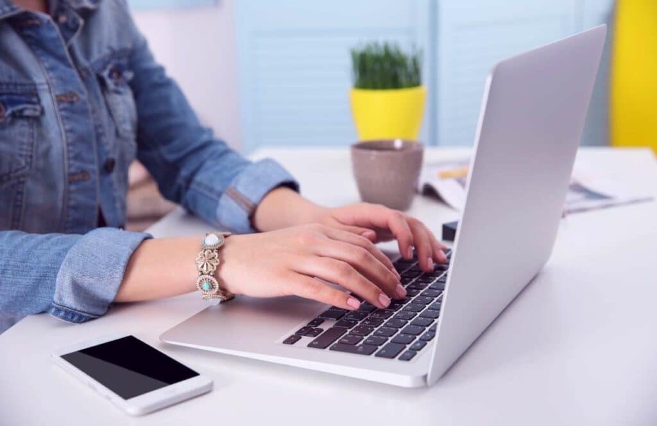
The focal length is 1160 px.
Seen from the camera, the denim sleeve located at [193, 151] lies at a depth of 139.5 centimeters.
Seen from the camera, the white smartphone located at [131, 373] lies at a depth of 87.0 centimeters.
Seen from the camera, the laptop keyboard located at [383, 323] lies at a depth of 91.8 centimeters.
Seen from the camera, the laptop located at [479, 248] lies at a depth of 84.0 centimeters.
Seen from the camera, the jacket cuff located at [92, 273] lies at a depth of 99.7 centimeters.
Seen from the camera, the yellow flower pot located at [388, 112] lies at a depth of 152.1 centimeters.
